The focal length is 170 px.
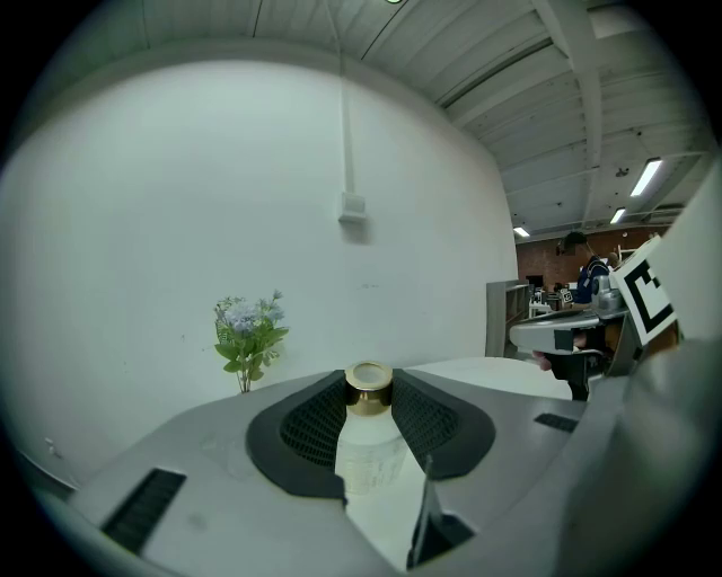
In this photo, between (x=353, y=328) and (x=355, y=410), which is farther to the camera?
(x=353, y=328)

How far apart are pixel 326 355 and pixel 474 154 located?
1.775 m

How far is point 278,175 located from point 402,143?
60.9 cm

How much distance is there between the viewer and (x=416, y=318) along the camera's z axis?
0.666m

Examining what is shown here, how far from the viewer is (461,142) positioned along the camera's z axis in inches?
38.13

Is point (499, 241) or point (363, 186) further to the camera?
point (499, 241)

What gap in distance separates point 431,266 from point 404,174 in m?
0.425

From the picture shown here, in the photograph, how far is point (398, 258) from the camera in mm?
626

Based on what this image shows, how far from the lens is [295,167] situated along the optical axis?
444 millimetres

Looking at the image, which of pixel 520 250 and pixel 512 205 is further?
pixel 520 250

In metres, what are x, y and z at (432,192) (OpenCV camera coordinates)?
(0.339, -0.473, 0.736)

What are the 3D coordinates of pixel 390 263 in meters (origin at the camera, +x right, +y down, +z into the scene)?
(0.100, -0.092, 0.607)

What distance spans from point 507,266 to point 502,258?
122 mm

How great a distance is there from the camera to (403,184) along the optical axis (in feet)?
2.118

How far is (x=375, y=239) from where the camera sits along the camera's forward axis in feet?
1.894

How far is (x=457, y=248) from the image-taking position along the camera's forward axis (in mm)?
815

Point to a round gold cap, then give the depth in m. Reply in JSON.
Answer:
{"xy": [369, 398], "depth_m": 0.100}

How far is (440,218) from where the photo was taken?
755 millimetres
